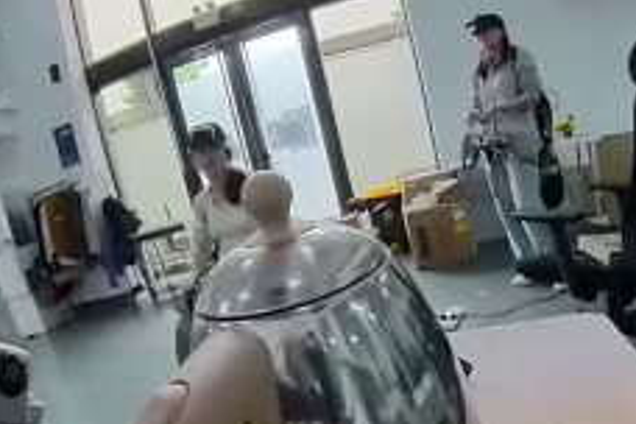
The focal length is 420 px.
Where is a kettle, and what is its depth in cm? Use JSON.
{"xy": [375, 397], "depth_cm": 15.3}
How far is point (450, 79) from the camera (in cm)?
350.1
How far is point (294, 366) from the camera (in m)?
0.15
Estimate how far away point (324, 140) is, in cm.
399.0
